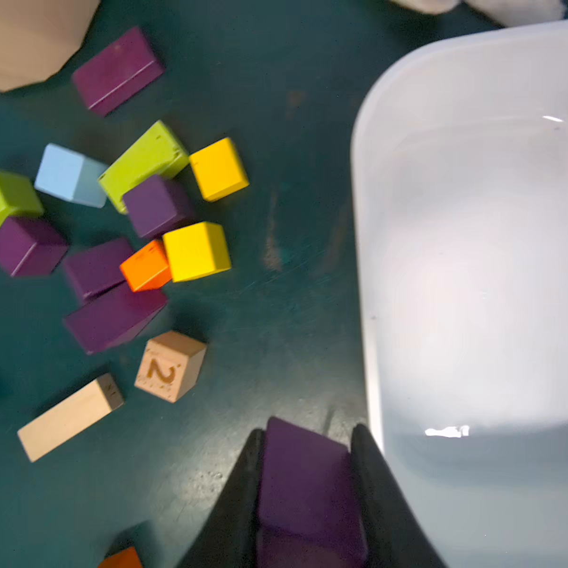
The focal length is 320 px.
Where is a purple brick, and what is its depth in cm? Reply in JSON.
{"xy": [126, 66], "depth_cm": 22.4}
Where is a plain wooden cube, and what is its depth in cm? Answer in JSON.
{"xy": [173, 353], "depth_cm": 20.4}
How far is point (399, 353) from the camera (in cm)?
21.1
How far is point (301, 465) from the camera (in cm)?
7.9
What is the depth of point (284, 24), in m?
0.226
